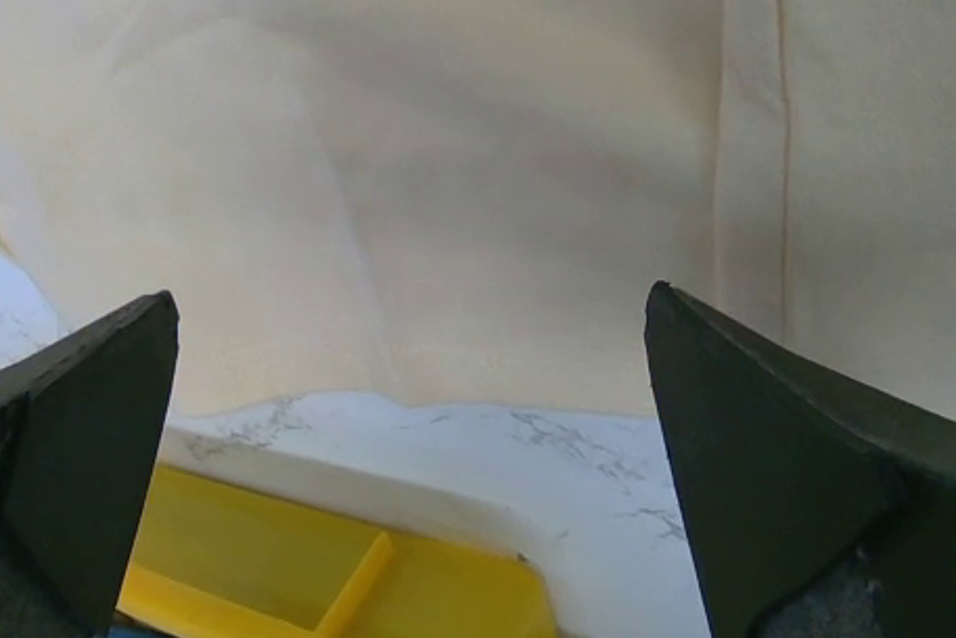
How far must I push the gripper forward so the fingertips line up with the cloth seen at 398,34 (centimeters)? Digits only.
6.3
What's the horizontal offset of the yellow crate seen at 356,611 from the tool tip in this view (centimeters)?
left 1.7
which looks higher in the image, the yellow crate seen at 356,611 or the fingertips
the fingertips
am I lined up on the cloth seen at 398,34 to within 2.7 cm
yes
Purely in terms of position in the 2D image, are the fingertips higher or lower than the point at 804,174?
lower
